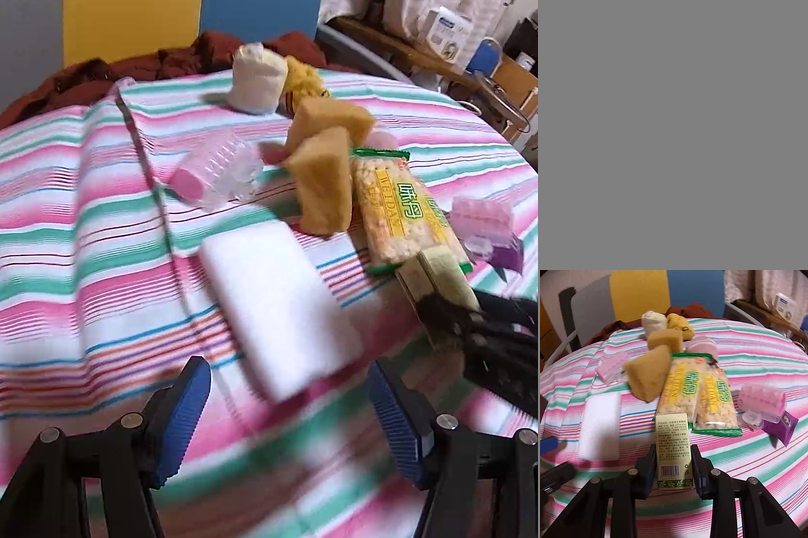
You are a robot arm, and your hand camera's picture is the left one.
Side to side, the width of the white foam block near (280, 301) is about 5.6 cm.
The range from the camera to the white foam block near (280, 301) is 15.3 cm.
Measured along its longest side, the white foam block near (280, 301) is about 9.2 cm.
